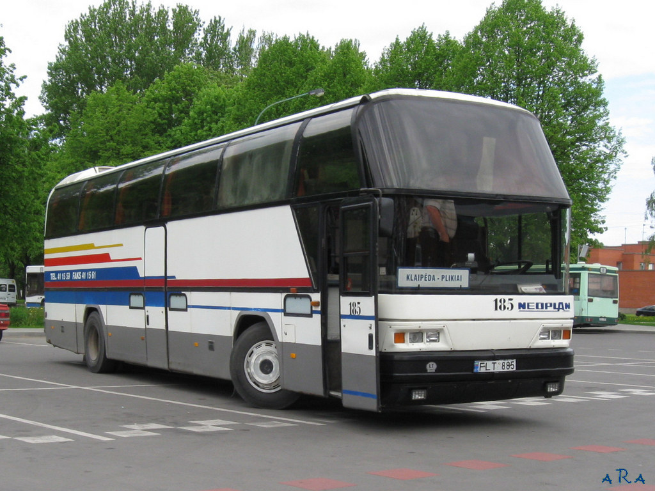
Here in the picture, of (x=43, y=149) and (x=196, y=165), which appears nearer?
(x=196, y=165)

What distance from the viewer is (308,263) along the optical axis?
10.7 meters

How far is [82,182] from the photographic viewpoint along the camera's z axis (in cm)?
1809

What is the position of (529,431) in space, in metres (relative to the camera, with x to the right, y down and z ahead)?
(2.24, 2.07, 9.92)

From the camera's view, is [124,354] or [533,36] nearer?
[124,354]

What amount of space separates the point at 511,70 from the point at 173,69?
3156 cm

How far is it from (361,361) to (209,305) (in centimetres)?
399

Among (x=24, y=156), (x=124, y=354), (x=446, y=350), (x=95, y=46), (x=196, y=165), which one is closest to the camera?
(x=446, y=350)

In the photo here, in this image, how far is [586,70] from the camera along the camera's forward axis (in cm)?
4225

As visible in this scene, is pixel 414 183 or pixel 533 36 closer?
pixel 414 183

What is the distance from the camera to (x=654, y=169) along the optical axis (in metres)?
59.1

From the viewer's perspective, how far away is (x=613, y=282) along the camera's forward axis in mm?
39531

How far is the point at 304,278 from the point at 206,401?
301cm

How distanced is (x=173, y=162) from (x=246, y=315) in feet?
11.3

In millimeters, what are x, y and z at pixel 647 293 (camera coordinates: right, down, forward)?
(26390, 3989, 73688)

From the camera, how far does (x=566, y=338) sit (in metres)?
10.4

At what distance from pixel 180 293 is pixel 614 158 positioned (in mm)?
33220

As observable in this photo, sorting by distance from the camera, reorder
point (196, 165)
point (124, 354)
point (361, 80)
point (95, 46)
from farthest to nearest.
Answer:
point (95, 46) > point (361, 80) > point (124, 354) > point (196, 165)

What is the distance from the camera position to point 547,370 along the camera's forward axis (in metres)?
10.1

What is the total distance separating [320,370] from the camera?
10.4 meters

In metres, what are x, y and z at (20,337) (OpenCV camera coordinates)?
(-10.57, 3.18, 30.67)

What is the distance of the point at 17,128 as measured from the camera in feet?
123

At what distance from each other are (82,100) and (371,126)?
57654 millimetres
